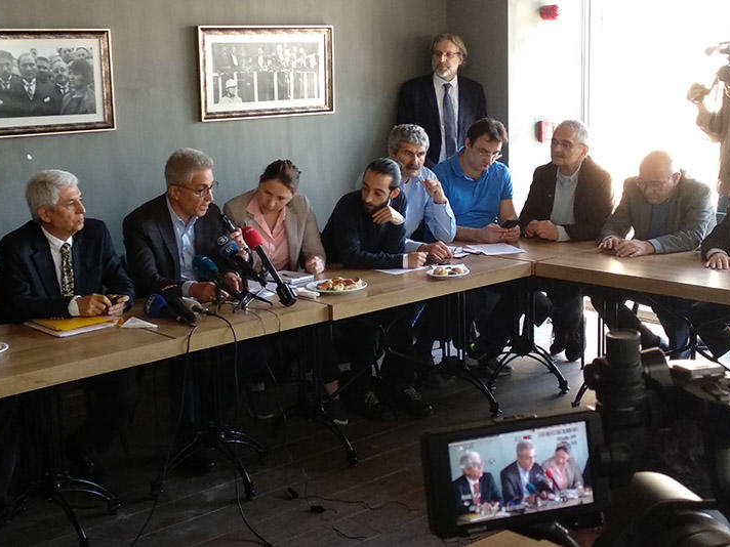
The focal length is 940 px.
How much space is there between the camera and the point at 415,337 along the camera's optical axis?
494 cm

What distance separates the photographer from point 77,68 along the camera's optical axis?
14.8 feet

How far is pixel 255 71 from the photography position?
17.0 ft

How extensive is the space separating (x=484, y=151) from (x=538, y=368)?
1190 millimetres

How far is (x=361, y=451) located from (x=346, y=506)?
1.69 feet

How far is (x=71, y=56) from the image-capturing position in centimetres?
448

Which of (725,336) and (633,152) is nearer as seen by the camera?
(725,336)

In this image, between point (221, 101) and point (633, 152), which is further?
point (633, 152)

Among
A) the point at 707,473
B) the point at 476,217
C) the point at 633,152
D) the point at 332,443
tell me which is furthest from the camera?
the point at 633,152

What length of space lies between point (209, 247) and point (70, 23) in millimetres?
1421

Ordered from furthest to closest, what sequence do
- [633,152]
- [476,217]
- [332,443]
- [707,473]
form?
[633,152] → [476,217] → [332,443] → [707,473]

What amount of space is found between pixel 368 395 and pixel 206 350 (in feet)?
3.07

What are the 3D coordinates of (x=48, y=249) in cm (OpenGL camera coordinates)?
(-118, 9, -349)

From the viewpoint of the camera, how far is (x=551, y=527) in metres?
1.21

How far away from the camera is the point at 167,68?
16.0ft

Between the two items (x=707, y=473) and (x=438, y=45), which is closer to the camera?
(x=707, y=473)

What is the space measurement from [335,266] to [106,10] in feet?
5.68

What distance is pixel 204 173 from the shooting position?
381cm

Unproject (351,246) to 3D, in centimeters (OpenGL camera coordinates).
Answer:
(-6, 12, -415)

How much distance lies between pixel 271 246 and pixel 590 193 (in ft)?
5.40

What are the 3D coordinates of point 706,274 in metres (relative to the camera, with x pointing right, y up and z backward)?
(1.39, 0.00, -3.80)

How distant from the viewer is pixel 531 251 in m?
4.45

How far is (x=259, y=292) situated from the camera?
143 inches
